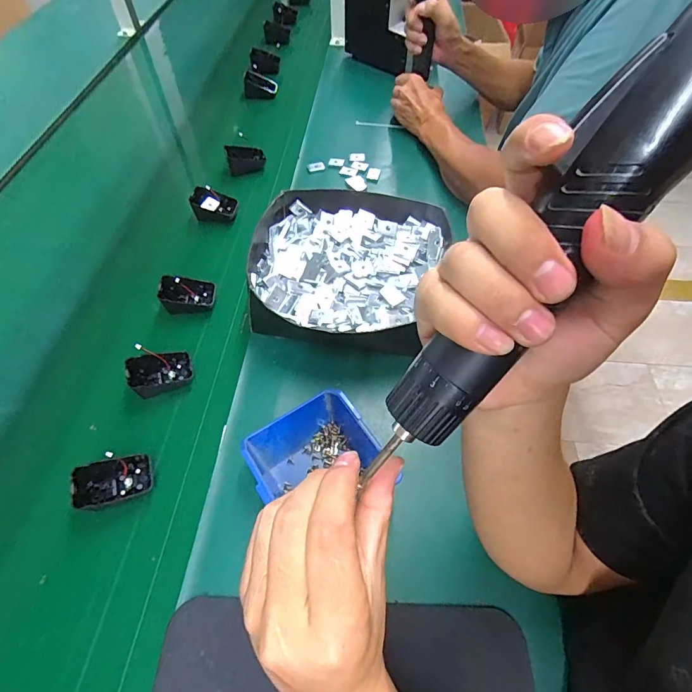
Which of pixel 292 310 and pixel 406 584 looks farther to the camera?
pixel 292 310

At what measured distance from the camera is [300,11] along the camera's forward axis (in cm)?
112.2

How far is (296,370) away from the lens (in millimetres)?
513

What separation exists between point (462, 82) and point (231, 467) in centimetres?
85.9

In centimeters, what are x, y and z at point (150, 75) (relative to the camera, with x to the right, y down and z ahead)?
(-53.1, -73.3, 110.0)

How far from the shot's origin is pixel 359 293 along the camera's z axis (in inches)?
19.50

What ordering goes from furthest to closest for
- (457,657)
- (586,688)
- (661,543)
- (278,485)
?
1. (278,485)
2. (457,657)
3. (586,688)
4. (661,543)

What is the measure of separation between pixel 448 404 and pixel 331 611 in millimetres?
94

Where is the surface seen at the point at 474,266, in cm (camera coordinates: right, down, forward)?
(5.0, -3.1, 15.7)

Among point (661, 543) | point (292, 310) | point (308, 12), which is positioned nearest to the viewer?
point (661, 543)

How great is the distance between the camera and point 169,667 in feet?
1.074

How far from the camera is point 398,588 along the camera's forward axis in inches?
14.49

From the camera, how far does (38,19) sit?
113.7 centimetres

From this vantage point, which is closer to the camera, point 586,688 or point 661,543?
point 661,543

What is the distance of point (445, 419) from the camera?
0.579ft

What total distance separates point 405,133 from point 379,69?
271mm

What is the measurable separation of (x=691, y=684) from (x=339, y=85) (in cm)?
104.8

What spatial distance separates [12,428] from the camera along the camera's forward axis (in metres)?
0.461

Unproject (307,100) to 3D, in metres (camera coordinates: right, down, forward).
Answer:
(-0.088, -0.558, 0.921)

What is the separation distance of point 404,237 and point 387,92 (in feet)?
1.779

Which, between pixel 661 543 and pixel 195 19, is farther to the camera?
pixel 195 19

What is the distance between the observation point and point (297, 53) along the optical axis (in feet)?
3.240
